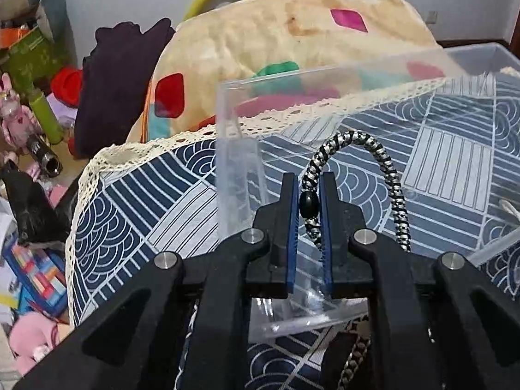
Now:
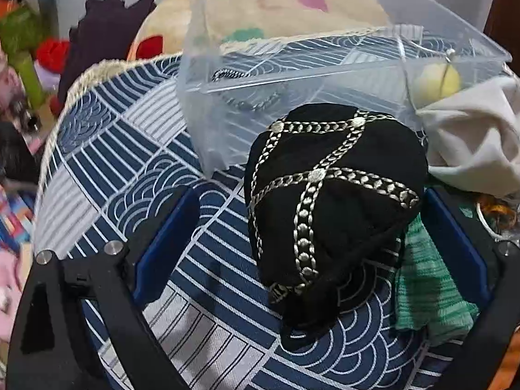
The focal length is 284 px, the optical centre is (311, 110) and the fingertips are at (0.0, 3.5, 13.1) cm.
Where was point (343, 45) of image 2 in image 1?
[410, 117]
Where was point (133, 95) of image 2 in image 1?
[156, 207]
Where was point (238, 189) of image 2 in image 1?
[309, 356]
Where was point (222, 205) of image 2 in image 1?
[292, 371]
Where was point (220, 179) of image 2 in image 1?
[284, 347]
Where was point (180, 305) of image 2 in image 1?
out of view
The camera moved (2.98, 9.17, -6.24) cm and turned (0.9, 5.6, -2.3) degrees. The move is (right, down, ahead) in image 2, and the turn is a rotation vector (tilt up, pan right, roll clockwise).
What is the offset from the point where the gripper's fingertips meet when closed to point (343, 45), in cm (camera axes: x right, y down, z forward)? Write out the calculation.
In image 1: (410, 117)
Lens distortion: small
With the camera's turn undone = (410, 117) rotated by (-0.9, -5.6, 2.3) degrees = (379, 125)
Disparity in y = 125 - 45 = 80 px
Pixels from centre = 125 - 110 = 15 px
Depth = (focal length × move down - pixels from centre × move ahead) / disparity = (284 × 9.17 - 15 × (-6.24)) / 80 = (2604.28 - (-93.6)) / 80 = 2697.88 / 80 = 33.7 cm
Right of the camera ≈ 4.0 cm
Down from the camera ≈ -7.9 cm
Offset = (right, down, depth) - fingertips = (4.0, -7.9, 33.7) - (0.0, 3.5, 13.1) = (4.0, -11.4, 20.6) cm
Between the fingers? no
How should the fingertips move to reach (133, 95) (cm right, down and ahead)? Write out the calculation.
In image 1: (156, 207)
Lens distortion: too large to triangulate
Depth ≈ 24.6 cm
Right of the camera ≈ -17.9 cm
Down from the camera ≈ -1.5 cm
Offset = (right, down, depth) - fingertips = (-17.9, -1.5, 24.6) - (0.0, 3.5, 13.1) = (-17.9, -5.0, 11.5) cm
Between the fingers? no
